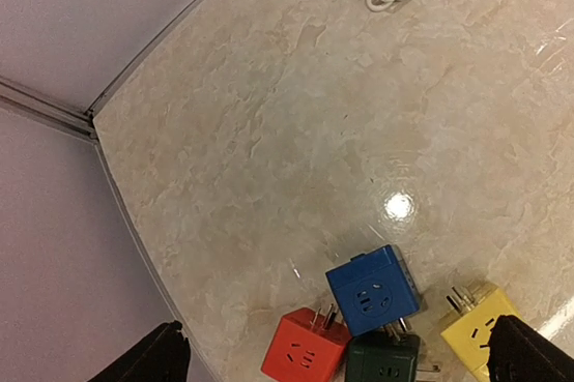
Is the gripper more to the left than the plug @ (309, 343) is?
nope

How far must you still advance to be level with the plug @ (309, 343)? No need to be exact. Reply in plain English.
12 cm.

